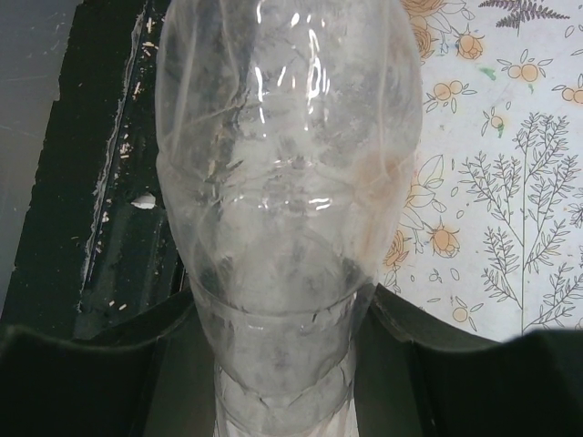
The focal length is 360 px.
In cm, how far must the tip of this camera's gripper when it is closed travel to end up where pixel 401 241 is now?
11.4

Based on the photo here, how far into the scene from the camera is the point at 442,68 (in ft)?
0.818

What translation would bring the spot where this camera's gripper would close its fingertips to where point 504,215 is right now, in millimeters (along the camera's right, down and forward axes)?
(141, -24, 84)

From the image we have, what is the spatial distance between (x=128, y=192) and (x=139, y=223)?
0.024 meters

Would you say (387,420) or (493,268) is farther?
(493,268)

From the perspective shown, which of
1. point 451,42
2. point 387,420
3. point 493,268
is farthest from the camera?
point 451,42

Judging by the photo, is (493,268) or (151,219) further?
(151,219)

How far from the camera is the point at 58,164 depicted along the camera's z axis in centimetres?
26.1

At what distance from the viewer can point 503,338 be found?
0.222 meters

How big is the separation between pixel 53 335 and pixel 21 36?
23.2cm

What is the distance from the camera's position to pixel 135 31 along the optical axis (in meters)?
0.272

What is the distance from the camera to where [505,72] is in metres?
0.246

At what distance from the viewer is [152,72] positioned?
269 mm

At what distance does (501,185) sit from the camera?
236 millimetres

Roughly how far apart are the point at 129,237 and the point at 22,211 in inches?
3.31

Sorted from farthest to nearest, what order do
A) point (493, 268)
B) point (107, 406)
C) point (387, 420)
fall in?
1. point (493, 268)
2. point (387, 420)
3. point (107, 406)

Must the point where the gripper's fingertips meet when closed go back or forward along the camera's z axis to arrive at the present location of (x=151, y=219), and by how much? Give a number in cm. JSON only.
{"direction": "forward", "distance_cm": 10.5}

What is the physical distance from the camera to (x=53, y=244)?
0.252 m

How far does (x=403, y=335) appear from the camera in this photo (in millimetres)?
75

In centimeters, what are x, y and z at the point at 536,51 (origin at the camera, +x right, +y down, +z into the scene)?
(17.0, -11.9, 24.6)

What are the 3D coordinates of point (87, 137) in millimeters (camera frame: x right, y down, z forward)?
(-150, -63, 262)

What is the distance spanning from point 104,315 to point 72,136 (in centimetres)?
13.4

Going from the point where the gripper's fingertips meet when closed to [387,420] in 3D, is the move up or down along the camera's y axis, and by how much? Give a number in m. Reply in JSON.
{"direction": "down", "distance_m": 0.024}

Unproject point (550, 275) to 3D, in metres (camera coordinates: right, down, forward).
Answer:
(0.165, 0.034, 0.226)

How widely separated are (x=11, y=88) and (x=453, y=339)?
0.344m

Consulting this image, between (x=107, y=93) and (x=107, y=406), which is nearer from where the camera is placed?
(x=107, y=406)
